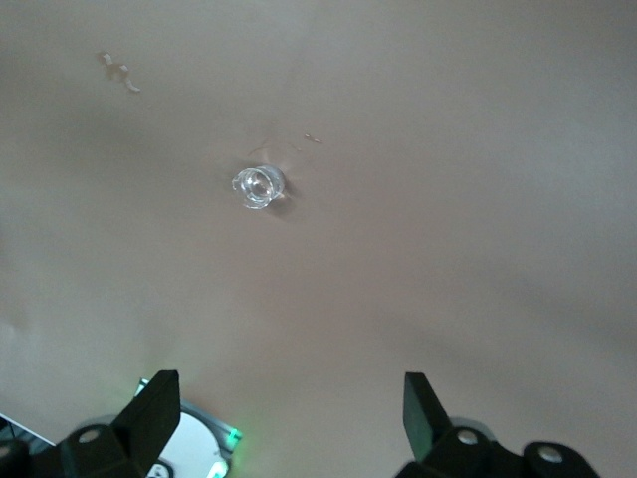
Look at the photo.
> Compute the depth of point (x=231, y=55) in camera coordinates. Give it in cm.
The camera is 47.0 centimeters from point (x=231, y=55).
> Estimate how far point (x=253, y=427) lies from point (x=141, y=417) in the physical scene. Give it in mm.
About 594 millimeters, straight-line.
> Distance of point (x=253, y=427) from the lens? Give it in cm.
64.6 centimeters or so.
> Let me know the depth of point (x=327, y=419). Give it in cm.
61.1 centimeters from the camera.
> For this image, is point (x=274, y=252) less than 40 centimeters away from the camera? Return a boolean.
False
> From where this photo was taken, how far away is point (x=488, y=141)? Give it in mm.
About 446 millimeters from the camera.
